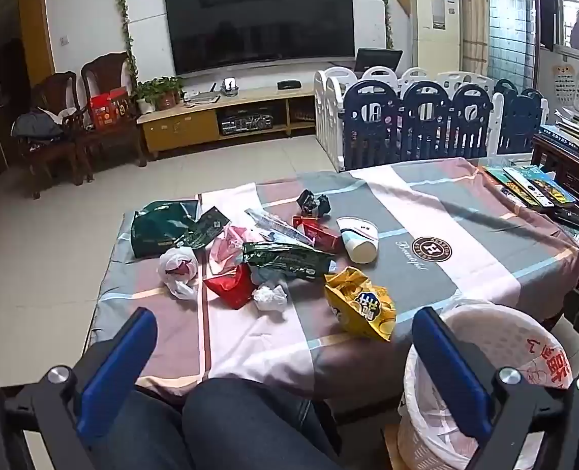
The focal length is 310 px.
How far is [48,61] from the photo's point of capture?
6.397 ft

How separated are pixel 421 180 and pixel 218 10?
93.61 inches

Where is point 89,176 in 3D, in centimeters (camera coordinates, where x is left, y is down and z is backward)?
(170.7, -48.4, -223.6)

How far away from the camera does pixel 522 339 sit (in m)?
0.385

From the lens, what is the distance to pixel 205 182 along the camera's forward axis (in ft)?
6.522

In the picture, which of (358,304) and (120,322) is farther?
(120,322)

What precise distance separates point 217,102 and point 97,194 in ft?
3.857

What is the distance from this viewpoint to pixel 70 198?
202.9cm

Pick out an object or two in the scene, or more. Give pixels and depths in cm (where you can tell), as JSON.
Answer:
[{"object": "white plastic bag", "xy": [178, 269], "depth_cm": 50.2}, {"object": "tipped white cup", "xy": [359, 239], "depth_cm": 53.8}, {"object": "red wrapper", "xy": [232, 287], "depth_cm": 47.7}, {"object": "dark green wrapper", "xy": [288, 259], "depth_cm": 47.1}, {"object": "plastic liner", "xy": [431, 402]}, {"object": "dark green bag", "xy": [158, 229], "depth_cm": 58.6}]

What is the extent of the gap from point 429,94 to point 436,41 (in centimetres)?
115.0

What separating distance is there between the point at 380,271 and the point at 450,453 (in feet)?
1.096

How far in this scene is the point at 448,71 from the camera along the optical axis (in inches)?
91.23

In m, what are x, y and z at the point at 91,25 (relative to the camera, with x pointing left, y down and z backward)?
(1.804, -1.891, -1.930)

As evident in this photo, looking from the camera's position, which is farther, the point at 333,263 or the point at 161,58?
the point at 161,58

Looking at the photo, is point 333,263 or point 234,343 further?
point 333,263

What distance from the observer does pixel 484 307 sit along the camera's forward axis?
1.365 feet

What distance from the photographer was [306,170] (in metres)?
2.016

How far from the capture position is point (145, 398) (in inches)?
12.46
